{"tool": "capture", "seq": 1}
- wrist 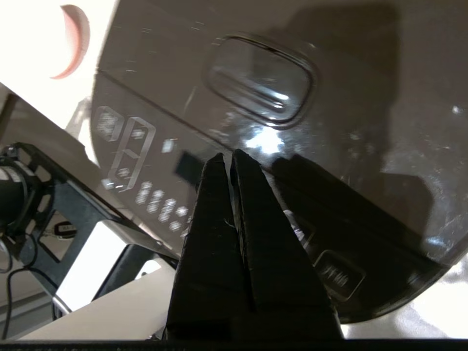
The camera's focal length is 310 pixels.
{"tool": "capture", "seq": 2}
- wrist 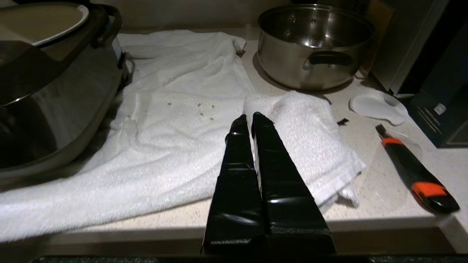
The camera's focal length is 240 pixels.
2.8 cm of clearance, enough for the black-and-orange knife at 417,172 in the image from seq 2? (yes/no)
No
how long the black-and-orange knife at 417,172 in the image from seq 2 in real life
17.3 cm
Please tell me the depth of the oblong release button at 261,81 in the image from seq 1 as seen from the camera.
17.0 cm
